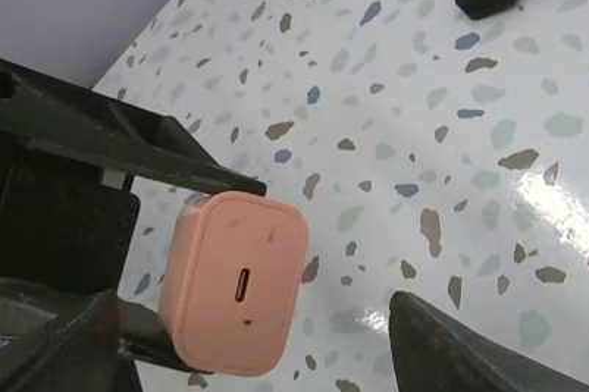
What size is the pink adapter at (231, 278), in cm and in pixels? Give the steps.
Physical size ≈ 4.3 cm
Endpoints: (211, 371), (250, 194)
Size in the image = √((250 - 211)² + (371 - 194)²) = 181 px
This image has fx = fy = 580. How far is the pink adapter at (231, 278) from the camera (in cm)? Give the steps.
Distance from the camera = focal length · physical size / size in the image = 580 · 4.3 / 181 = 13.8 cm
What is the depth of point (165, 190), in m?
0.501
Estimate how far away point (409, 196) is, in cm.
34.8
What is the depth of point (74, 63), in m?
0.686
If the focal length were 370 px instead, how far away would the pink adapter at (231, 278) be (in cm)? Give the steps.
Distance from the camera = focal length · physical size / size in the image = 370 · 4.3 / 181 = 8.8 cm
